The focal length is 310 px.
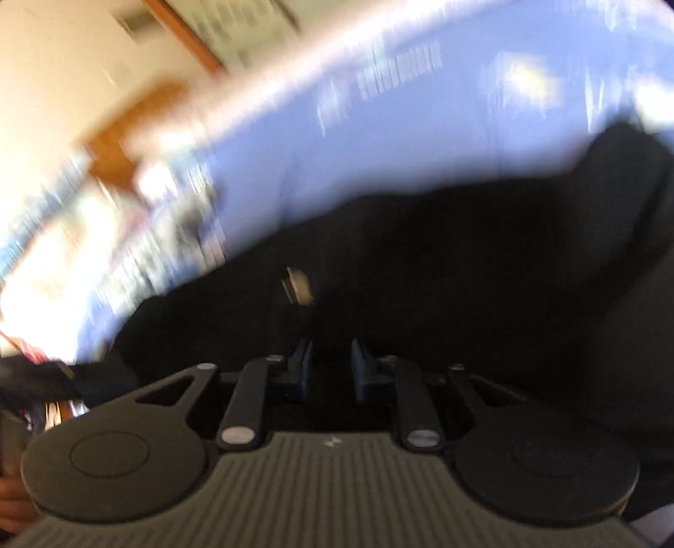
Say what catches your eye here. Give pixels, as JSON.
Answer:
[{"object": "pants", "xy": [442, 270]}]

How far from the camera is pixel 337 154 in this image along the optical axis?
0.399 m

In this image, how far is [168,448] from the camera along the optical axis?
4.9cm

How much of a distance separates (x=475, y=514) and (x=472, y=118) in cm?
34.8

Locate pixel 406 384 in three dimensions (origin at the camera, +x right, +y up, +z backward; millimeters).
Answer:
(22, -30, -79)

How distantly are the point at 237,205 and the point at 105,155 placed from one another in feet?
3.453

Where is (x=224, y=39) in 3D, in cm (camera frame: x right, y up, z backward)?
(-72.7, 166.6, -169.8)

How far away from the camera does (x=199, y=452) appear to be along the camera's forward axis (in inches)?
1.96

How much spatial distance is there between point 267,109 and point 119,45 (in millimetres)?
1399

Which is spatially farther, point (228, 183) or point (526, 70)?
point (228, 183)

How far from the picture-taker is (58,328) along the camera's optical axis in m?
0.541

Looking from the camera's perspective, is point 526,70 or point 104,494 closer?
point 104,494

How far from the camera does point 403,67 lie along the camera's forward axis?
18.90 inches

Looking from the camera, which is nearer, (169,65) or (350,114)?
(350,114)

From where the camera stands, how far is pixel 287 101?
0.769m

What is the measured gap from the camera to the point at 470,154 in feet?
0.829

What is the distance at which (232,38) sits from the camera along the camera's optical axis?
5.548 feet

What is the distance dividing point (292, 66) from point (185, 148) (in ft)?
1.568
